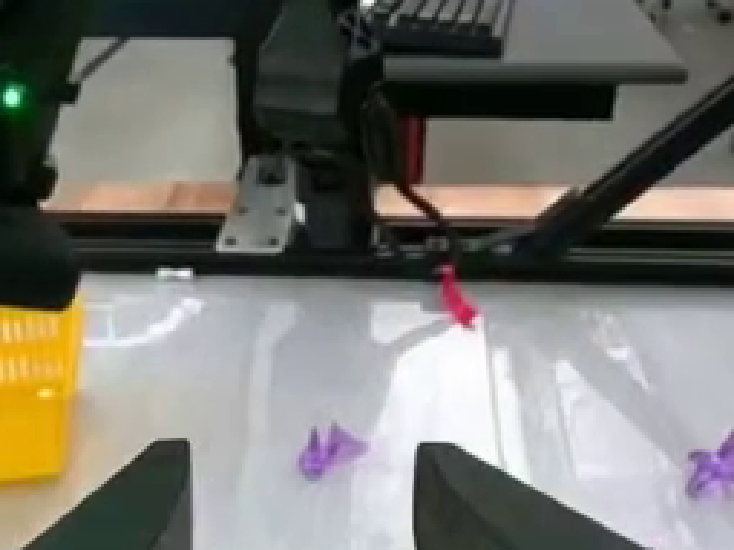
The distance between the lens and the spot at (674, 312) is 0.63 m.
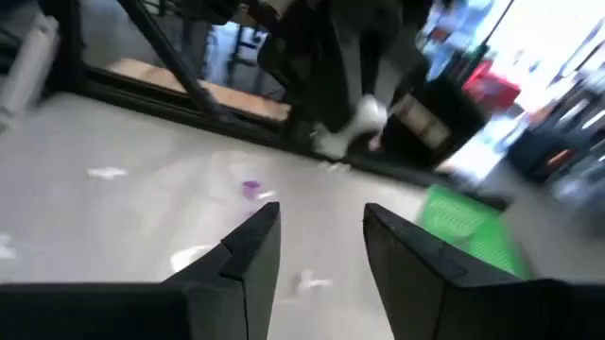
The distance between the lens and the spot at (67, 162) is 0.35 m.
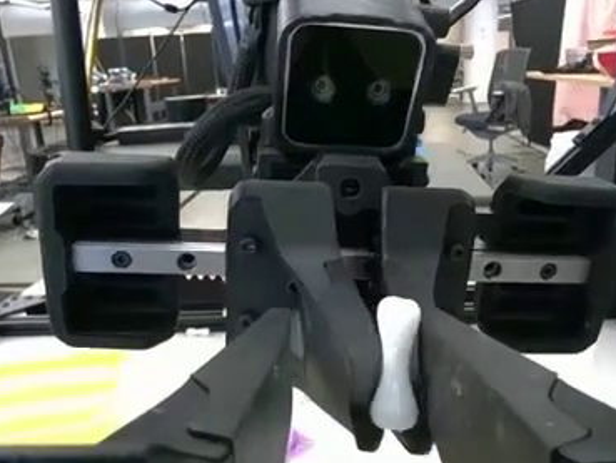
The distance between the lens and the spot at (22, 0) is 4.75 m.
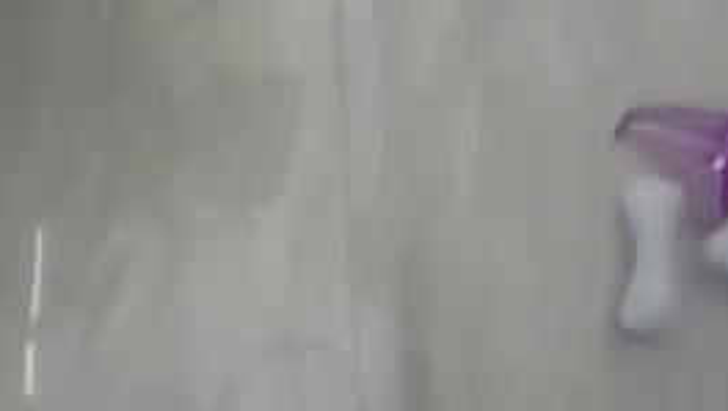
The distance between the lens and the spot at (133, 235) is 0.13 m.
